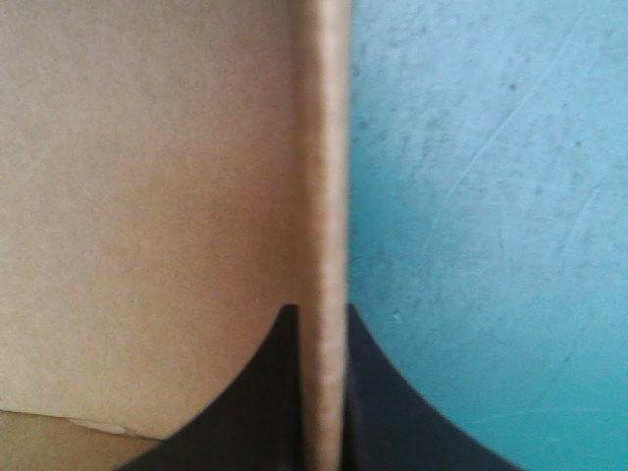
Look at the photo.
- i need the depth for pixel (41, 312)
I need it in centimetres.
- That's 18.6 cm.
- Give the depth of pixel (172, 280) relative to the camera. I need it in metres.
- 0.180 m.
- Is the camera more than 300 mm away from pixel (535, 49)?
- no
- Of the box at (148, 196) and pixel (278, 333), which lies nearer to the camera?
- Pixel (278, 333) is nearer.
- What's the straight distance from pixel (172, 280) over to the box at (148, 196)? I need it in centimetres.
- approx 3.2 cm
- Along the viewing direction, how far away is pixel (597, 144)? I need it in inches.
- 6.7 in.
